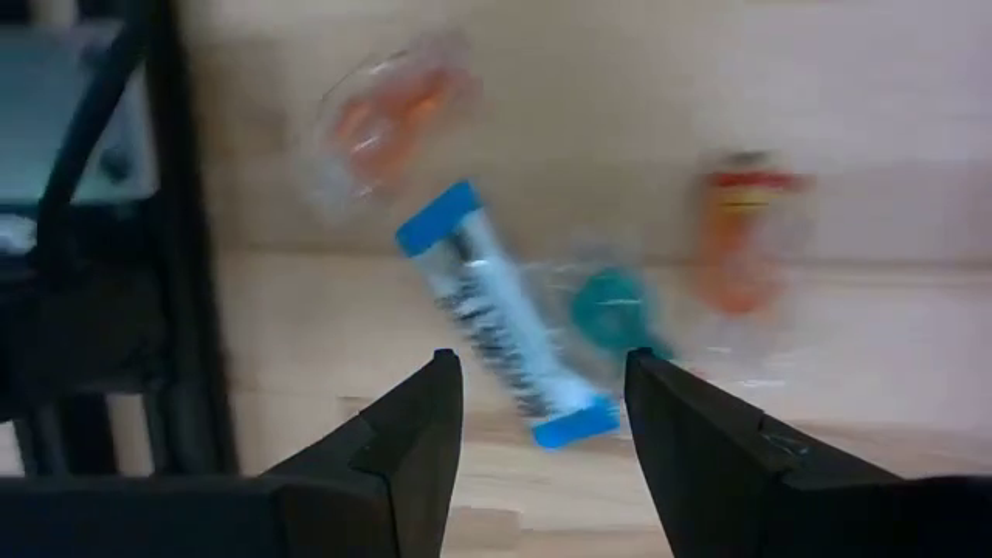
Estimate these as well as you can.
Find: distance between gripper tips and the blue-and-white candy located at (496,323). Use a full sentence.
Measured from the fingertips, the blue-and-white candy located at (496,323) is 5 cm away.
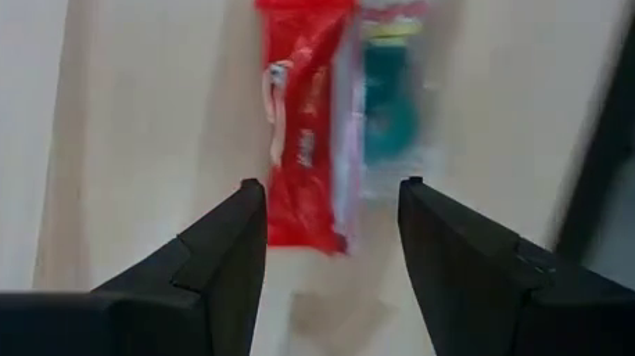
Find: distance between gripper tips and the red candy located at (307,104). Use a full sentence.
Measured from the fingertips, the red candy located at (307,104) is 3 cm away.
